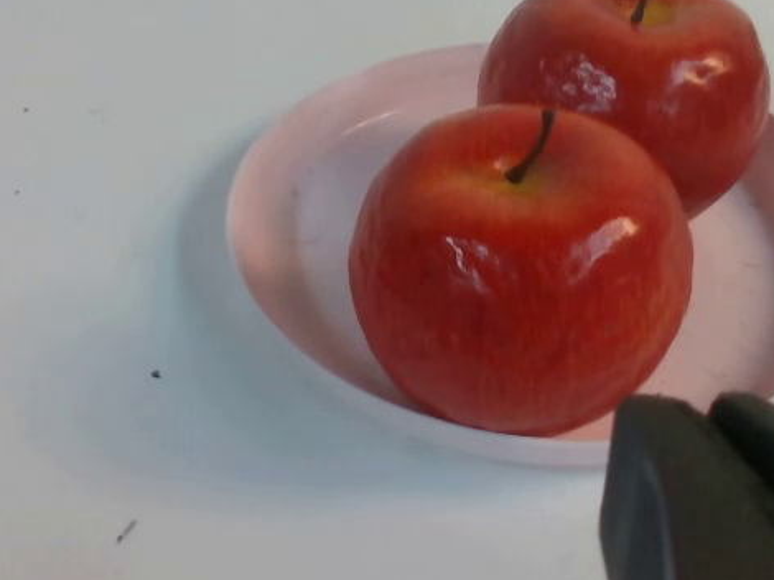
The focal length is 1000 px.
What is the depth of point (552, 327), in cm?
21.7
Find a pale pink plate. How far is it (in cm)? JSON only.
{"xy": [763, 320], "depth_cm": 29.1}
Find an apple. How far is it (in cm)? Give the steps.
Location: (521, 249)
Edges: (352, 243), (688, 295)
Size in the image = √((688 - 352)² + (295 - 243)²) = 340 px
Actual size ≈ 7.9 cm
Distance from the camera = focal length · actual size / size in the image = 1000 · 7.9 / 340 = 23.2 cm
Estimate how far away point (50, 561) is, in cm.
24.3
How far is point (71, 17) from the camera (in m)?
0.440
